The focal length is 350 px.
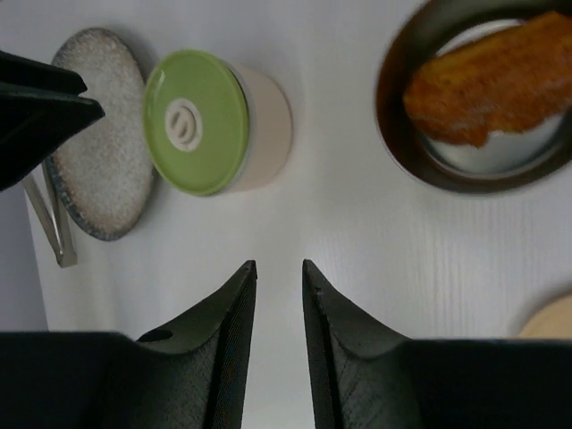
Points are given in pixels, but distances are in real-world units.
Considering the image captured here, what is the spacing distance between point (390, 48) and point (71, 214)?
1.671ft

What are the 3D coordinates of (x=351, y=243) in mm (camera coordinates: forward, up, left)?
(299, -22, -56)

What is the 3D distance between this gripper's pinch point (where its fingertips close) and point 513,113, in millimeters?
155

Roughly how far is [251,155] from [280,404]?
0.881 feet

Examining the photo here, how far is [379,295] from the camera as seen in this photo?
29.2cm

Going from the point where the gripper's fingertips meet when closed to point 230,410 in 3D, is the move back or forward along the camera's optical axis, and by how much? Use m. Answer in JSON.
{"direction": "back", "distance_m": 0.068}

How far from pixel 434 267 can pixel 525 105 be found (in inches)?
4.99

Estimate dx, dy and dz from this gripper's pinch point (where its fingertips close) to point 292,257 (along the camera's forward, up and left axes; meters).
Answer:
(0.186, -0.018, -0.010)

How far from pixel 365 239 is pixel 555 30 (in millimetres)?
177

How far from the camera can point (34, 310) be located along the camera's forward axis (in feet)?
2.35

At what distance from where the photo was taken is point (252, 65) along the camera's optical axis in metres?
0.33

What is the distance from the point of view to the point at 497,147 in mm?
229

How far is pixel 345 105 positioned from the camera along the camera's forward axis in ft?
0.94

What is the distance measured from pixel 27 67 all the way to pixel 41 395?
247 mm

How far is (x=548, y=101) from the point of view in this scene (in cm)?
17.8

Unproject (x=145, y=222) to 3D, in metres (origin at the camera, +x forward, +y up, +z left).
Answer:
(0.457, -0.006, 0.184)

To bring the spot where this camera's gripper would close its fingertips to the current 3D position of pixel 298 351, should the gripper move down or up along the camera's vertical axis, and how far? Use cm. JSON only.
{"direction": "down", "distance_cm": 11.3}

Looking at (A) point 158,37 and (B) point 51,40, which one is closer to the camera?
(A) point 158,37

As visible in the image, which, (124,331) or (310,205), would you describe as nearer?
(310,205)

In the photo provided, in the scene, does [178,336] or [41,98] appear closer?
[178,336]

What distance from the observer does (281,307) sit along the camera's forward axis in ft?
1.15

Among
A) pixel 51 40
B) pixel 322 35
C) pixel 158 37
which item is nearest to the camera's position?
pixel 322 35

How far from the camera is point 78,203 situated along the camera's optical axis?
527 mm

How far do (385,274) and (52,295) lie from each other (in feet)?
2.12

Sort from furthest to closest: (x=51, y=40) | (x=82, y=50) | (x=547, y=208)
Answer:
(x=51, y=40), (x=82, y=50), (x=547, y=208)

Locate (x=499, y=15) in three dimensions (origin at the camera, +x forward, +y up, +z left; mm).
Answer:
(209, 122, -129)

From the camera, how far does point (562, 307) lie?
21.4 centimetres
